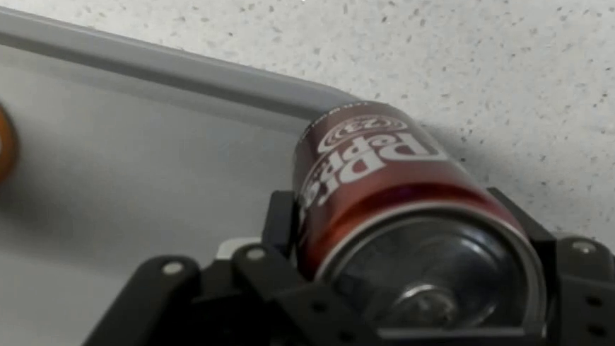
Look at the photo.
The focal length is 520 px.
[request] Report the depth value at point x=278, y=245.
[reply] 13.4 centimeters.
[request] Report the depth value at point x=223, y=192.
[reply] 26.1 centimeters.
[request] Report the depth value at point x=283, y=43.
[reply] 23.5 centimeters.
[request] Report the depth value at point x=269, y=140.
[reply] 25.0 centimeters.
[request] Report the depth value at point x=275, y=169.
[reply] 25.5 centimeters.
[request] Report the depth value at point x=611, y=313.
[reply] 9.2 centimeters.
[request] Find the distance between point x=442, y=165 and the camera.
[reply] 14.1 centimeters.
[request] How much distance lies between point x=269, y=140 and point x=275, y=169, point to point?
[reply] 1.5 centimeters.
